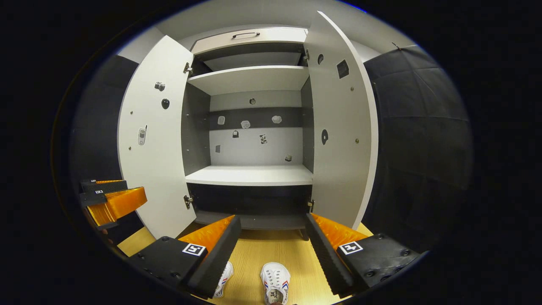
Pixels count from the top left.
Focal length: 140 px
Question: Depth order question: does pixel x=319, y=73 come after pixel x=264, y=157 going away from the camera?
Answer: no

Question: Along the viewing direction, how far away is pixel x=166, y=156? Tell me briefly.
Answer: Maybe 32.7 cm.

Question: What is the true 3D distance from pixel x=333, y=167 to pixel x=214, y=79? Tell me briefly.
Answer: 57.3 cm or so.

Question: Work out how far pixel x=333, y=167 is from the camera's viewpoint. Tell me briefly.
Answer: Looks like 28.1 cm.

